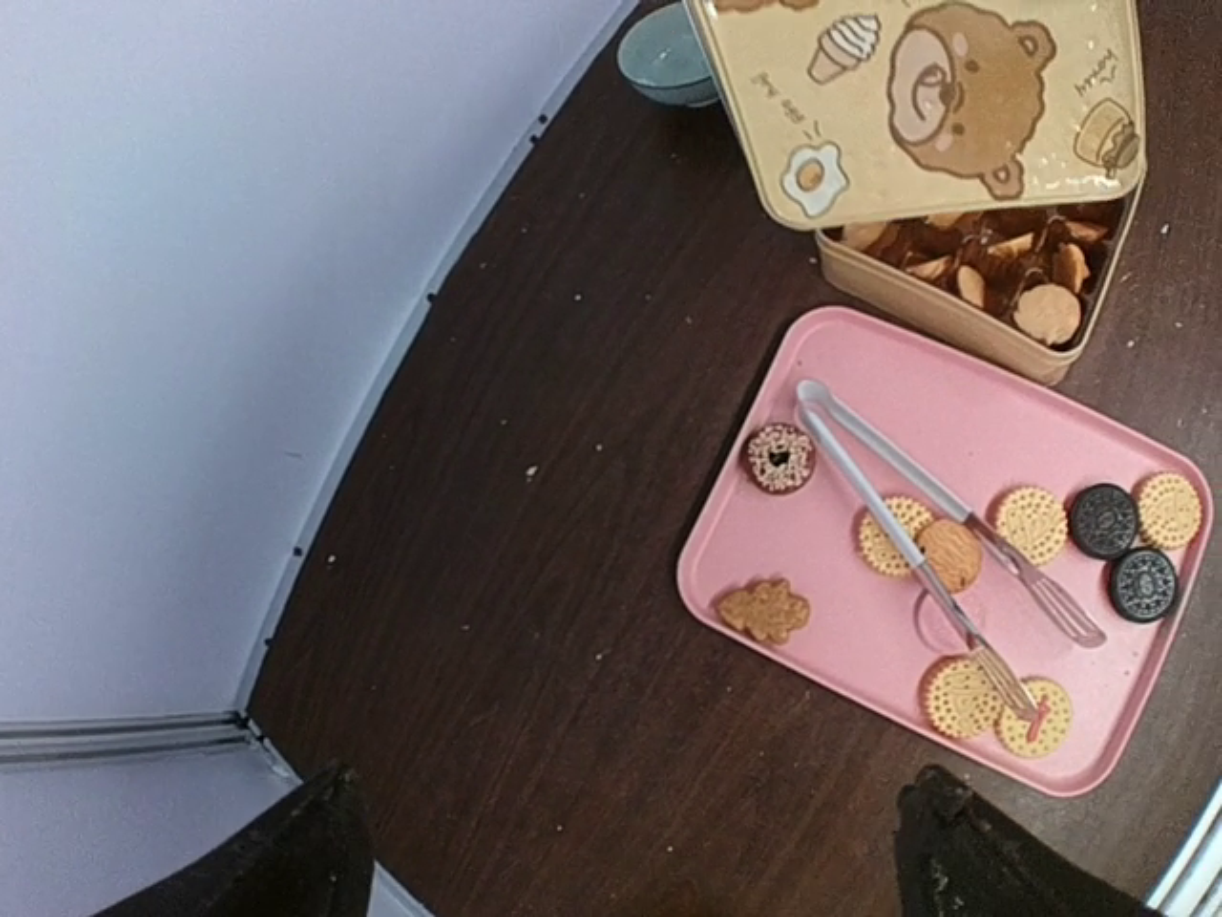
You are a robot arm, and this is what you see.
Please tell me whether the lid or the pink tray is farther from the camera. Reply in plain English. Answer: My answer is the pink tray.
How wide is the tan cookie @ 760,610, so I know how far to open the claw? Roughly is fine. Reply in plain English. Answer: Somewhere near 4 centimeters.
